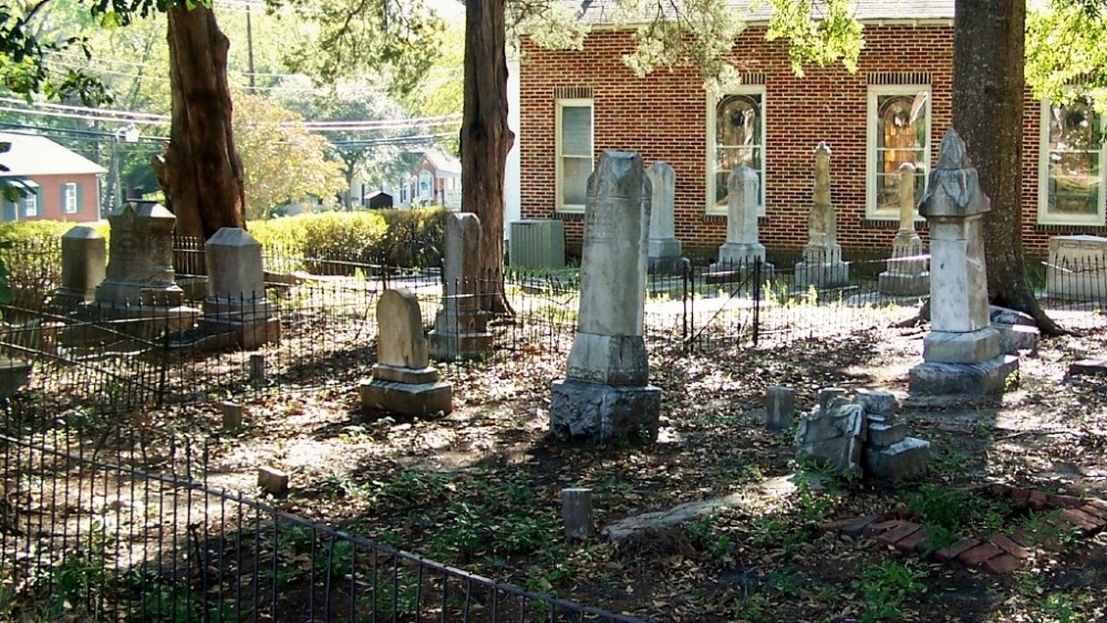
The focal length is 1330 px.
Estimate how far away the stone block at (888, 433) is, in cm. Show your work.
Edges: (866, 433), (905, 434)
Actual size parallel to the image plane ≈ 24.8 cm
Size in pixels = sqrt((905 - 866)^2 + (434 - 433)^2) = 39 px
Distance = focal length * actual size / size in pixels = 1330 * 24.8 / 39 = 845.7 cm
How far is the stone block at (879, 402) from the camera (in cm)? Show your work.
Edges: (855, 400), (898, 404)
Actual size parallel to the image plane ≈ 28.1 cm
Size in pixels = sqrt((898 - 855)^2 + (404 - 400)^2) = 43 px
Distance = focal length * actual size / size in pixels = 1330 * 28.1 / 43 = 869.1 cm
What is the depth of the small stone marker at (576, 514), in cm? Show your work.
Edges: (576, 487), (578, 539)
Actual size parallel to the image plane ≈ 29.0 cm
Size in pixels = sqrt((578 - 576)^2 + (539 - 487)^2) = 52 px
Distance = focal length * actual size / size in pixels = 1330 * 29.0 / 52 = 741.7 cm
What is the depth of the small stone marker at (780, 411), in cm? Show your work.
Edges: (781, 386), (778, 431)
Actual size parallel to the image plane ≈ 35.4 cm
Size in pixels = sqrt((781 - 778)^2 + (431 - 386)^2) = 45 px
Distance = focal length * actual size / size in pixels = 1330 * 35.4 / 45 = 1046.3 cm
